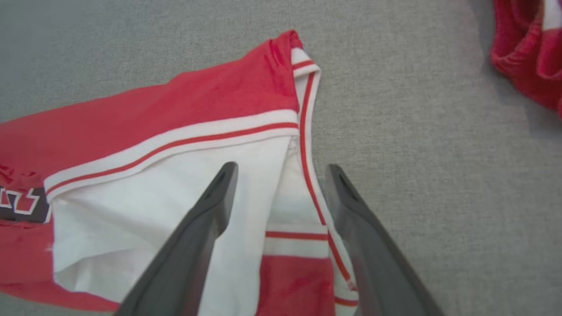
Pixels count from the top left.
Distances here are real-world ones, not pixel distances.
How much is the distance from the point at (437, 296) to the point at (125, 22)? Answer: approx. 0.326 metres
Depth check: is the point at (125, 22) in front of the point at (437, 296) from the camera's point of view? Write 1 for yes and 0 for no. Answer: 0
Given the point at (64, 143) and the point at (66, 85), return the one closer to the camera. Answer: the point at (64, 143)
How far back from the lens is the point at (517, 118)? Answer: approx. 0.130 metres
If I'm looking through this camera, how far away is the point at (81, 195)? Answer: approx. 0.144 metres
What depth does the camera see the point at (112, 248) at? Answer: approx. 0.126 metres
